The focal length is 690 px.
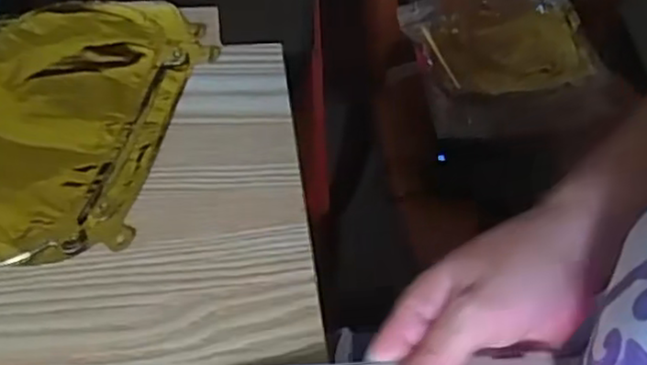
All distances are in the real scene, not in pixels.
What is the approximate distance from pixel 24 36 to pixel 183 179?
0.17m

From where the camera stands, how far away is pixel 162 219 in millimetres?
395

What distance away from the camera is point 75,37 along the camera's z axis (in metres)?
0.47

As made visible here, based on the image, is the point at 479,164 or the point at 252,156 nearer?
the point at 252,156

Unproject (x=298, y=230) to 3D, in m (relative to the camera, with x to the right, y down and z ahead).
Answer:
(-0.014, 0.028, 0.396)

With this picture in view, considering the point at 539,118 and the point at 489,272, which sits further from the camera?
the point at 539,118

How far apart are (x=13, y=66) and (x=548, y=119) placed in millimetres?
618

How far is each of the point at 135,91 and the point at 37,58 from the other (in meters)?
0.07

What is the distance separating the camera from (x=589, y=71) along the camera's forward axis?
3.006ft

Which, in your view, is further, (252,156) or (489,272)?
(252,156)

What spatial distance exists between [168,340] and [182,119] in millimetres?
153

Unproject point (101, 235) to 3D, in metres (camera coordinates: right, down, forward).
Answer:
(-0.126, 0.030, 0.387)

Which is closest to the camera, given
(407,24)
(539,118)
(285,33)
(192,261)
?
(192,261)

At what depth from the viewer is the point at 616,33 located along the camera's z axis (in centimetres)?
108.6

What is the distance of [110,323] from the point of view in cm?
35.5

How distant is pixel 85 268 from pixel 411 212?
565 mm

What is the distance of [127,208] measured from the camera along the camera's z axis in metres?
0.40

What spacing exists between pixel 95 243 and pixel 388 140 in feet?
1.83

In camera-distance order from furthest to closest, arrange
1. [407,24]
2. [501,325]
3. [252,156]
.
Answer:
[407,24]
[252,156]
[501,325]

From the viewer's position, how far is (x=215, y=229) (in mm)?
393

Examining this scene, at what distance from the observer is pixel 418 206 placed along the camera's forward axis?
881 millimetres

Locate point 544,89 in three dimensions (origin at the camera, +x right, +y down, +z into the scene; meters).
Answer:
(0.276, -0.115, 0.877)

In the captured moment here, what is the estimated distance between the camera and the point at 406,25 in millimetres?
952
